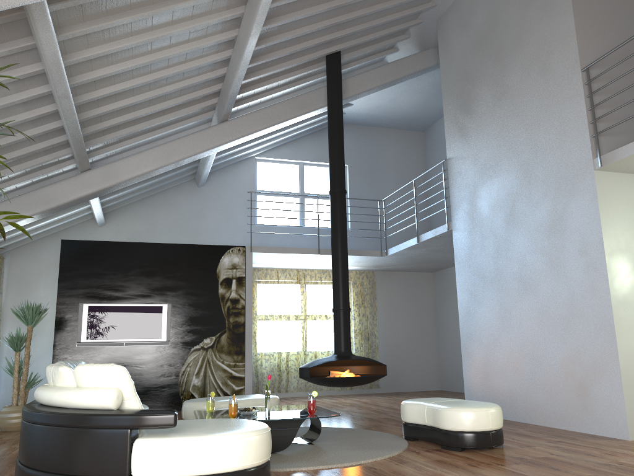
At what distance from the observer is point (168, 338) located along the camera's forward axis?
850cm

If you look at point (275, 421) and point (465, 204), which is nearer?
point (275, 421)

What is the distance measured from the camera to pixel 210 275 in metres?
8.94

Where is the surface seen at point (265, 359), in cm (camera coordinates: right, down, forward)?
(-142, 335, 1511)

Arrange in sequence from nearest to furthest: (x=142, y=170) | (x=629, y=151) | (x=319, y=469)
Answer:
(x=319, y=469) → (x=629, y=151) → (x=142, y=170)

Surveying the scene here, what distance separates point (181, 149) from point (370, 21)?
3.17m

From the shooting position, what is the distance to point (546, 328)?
5.89m

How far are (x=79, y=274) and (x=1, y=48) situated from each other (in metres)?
4.58

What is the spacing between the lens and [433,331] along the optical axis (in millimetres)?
11791

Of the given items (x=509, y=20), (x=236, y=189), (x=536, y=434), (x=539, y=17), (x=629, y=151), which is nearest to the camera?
(x=629, y=151)

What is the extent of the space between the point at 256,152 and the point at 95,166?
405 centimetres

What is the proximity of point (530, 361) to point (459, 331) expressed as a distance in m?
4.92

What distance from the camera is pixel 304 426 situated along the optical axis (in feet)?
20.7

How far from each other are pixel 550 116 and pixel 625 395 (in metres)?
2.94

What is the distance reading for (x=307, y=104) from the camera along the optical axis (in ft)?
27.2

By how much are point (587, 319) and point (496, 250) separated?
5.35 feet

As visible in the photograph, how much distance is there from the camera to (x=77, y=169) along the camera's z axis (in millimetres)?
7703

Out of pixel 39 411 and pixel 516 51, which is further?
pixel 516 51

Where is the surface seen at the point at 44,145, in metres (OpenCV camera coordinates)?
(-3.18, -1.07, 6.41)

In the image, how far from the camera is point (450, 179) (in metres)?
7.89

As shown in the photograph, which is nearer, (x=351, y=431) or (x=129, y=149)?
(x=351, y=431)

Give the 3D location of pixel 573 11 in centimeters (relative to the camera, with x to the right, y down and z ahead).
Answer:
(267, -235, 571)

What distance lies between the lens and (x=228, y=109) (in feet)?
24.6
